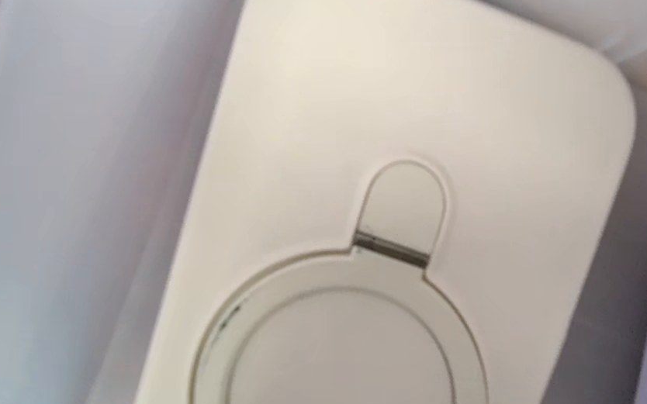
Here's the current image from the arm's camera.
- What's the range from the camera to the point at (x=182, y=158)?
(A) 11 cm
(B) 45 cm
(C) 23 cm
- (A)
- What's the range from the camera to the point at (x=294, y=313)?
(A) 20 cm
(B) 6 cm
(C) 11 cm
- (C)
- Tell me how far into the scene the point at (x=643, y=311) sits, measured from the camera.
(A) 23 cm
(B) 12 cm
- (B)
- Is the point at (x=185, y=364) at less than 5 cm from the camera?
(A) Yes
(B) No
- (B)
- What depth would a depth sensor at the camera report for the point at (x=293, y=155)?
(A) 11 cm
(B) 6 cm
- (A)
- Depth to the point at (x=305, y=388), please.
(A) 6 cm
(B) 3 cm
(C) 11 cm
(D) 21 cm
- (C)
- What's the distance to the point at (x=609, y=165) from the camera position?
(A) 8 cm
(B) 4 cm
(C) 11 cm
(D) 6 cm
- (C)
